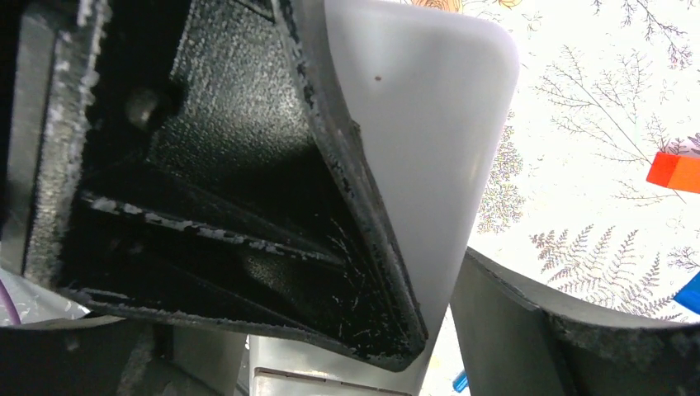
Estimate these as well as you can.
The distance of the surface at (666,143) from the surface at (607,258) is about 0.105 m.
The range from the camera to the surface at (187,132) is 0.061 m.
Measured from the camera, the surface at (607,258) is 0.315 m away.
In camera coordinates, the surface at (296,363) has a depth of 0.106 m.
